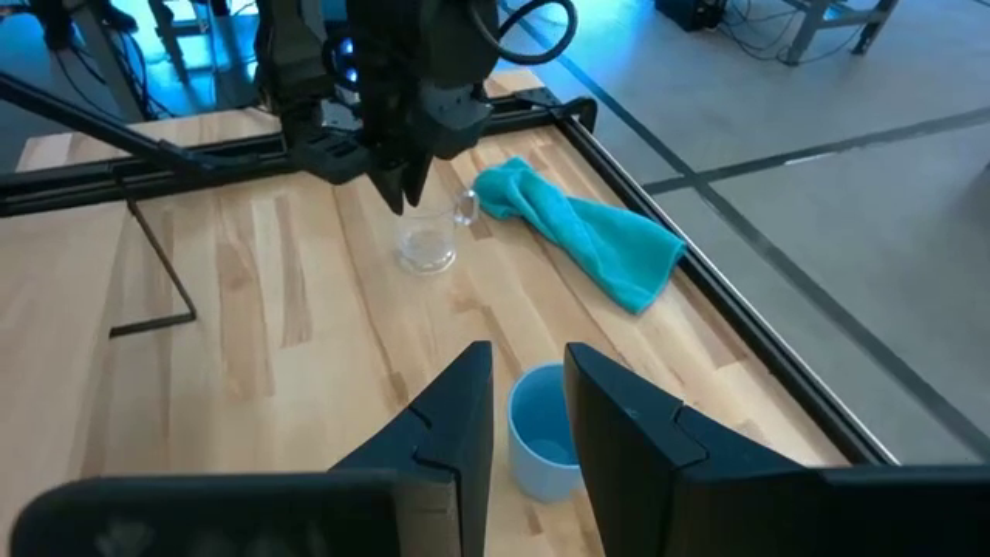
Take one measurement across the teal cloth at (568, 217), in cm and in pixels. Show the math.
True size ≈ 25.8 cm
Edge pixels: (493, 167), (665, 282)
Apparent size = √((665 - 493)² + (282 - 167)²) = 207 px
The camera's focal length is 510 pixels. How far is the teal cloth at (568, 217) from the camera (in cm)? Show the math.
Distance = focal length · true size / apparent size = 510 · 25.8 / 207 = 63.6 cm
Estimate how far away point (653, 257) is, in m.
0.560
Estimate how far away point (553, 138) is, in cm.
75.3
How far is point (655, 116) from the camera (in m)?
2.418
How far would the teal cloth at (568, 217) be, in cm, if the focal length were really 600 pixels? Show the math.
Distance = focal length · true size / apparent size = 600 · 25.8 / 207 = 74.8 cm
